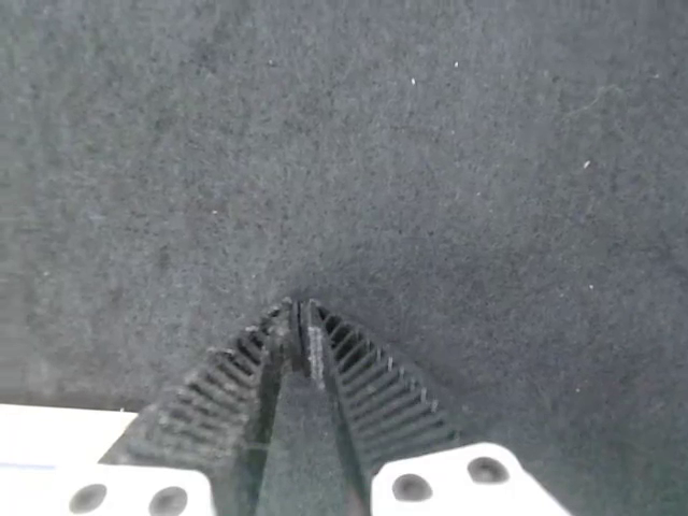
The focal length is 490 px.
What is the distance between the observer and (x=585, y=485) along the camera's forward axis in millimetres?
134

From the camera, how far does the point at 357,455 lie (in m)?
0.082

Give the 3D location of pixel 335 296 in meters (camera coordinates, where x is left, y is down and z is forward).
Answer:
(0.000, 0.012, 0.126)

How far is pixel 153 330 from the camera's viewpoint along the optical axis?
125 millimetres

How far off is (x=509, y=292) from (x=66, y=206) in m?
0.114

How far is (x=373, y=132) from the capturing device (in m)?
0.121

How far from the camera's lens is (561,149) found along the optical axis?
123mm

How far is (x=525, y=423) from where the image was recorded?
13.1 centimetres

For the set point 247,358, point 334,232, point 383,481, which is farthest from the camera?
point 334,232

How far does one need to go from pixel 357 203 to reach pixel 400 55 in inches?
1.47

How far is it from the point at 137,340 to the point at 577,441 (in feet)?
0.393

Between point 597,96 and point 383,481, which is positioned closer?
point 383,481

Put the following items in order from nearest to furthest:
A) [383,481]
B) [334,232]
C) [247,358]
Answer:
[383,481] → [247,358] → [334,232]

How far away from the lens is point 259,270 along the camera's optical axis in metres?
0.124

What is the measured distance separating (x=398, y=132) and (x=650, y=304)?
0.263ft

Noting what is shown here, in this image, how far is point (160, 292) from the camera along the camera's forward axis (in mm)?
124

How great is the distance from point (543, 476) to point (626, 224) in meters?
0.071

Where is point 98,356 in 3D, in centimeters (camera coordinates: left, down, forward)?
(6.1, 2.7, 12.6)

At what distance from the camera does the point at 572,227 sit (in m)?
0.125

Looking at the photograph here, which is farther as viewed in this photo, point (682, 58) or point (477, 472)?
point (682, 58)

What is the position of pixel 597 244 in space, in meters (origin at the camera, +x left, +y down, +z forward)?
(-0.067, -0.001, 0.126)

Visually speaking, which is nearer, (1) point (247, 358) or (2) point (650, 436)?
(1) point (247, 358)

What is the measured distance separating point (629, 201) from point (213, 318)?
0.110m
